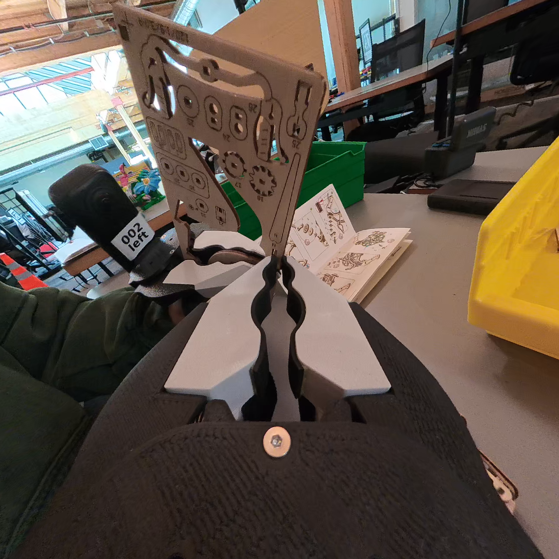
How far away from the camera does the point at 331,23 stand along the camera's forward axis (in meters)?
2.202

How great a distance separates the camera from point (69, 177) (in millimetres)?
175

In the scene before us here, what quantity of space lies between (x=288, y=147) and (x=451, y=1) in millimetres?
4101

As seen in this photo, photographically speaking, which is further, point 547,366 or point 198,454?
point 547,366

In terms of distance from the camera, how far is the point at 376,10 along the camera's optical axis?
127.33 inches

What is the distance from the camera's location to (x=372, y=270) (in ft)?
0.910

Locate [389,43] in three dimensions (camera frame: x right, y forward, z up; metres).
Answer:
(0.914, 1.944, 1.959)

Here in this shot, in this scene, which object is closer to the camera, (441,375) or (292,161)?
(292,161)

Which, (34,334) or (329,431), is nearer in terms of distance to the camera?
(329,431)

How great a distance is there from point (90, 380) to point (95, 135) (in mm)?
6414

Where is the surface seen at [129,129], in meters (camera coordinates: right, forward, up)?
(-3.192, 4.998, 3.198)

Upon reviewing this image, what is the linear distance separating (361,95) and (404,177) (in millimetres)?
1478

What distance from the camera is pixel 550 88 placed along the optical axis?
146.1cm

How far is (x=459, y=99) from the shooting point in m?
1.925

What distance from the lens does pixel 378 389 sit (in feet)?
0.211

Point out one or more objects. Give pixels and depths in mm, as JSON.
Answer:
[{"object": "flat black block", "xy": [472, 196], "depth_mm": 314}, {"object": "open instruction booklet", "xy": [357, 254], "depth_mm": 319}, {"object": "green bin", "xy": [332, 169], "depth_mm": 406}, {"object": "sheet", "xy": [230, 100], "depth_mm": 94}, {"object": "grey table", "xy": [423, 317], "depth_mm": 226}]

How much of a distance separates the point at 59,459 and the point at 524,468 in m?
0.316

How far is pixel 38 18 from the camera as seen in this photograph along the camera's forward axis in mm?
3860
